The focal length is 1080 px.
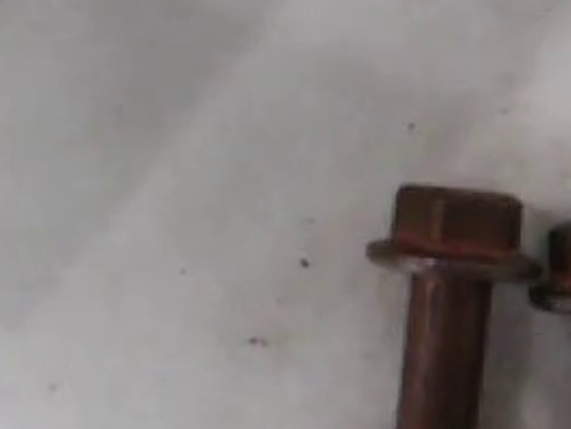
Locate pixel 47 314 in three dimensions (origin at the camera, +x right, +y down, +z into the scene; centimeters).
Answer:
(-2.9, 1.2, 13.7)

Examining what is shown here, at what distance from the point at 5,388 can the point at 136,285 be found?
21 millimetres

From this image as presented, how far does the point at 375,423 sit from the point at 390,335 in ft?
0.037

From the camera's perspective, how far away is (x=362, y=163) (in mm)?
134

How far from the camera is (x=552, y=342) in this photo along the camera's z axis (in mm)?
132

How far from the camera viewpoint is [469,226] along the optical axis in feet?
0.392

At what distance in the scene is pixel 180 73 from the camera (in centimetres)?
13.5

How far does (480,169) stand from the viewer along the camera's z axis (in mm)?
132

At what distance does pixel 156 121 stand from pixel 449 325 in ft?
0.144

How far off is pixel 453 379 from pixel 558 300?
0.051 ft

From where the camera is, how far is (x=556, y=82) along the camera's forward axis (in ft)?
0.431

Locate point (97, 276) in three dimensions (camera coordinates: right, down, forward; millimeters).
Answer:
(-23, 8, 137)

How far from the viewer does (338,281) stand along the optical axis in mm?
134

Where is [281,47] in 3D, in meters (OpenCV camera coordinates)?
(0.000, -0.020, 0.134)

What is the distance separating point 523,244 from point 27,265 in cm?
6.1

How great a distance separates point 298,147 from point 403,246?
0.021 meters

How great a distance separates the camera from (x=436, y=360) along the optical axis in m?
0.124

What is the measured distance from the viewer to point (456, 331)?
0.403 ft
